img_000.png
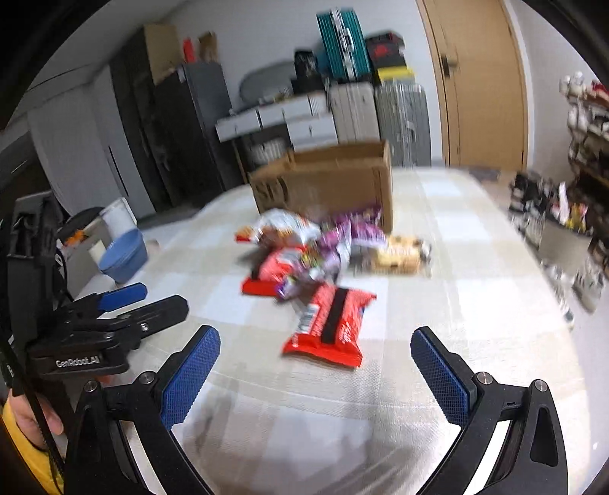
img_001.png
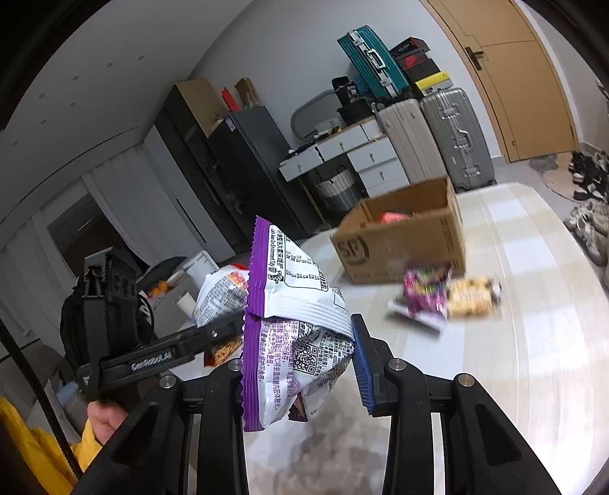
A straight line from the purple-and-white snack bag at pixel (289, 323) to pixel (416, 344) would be 25 centimetres long.
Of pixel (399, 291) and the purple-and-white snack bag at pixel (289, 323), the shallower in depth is the purple-and-white snack bag at pixel (289, 323).
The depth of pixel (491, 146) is 161 centimetres.
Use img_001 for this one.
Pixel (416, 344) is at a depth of 27 centimetres.
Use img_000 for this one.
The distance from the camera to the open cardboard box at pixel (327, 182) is 31 centimetres.
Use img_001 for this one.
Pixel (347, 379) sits 29 centimetres from the camera.
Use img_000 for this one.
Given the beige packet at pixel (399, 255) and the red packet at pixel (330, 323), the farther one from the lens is the beige packet.
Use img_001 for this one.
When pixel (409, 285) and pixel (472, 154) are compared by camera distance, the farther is pixel (472, 154).
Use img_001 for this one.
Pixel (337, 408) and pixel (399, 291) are 22 centimetres apart.
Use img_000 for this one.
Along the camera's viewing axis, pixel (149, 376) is 6 centimetres out.
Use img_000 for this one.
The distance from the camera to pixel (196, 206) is 248 centimetres.
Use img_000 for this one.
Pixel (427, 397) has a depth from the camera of 15 centimetres.
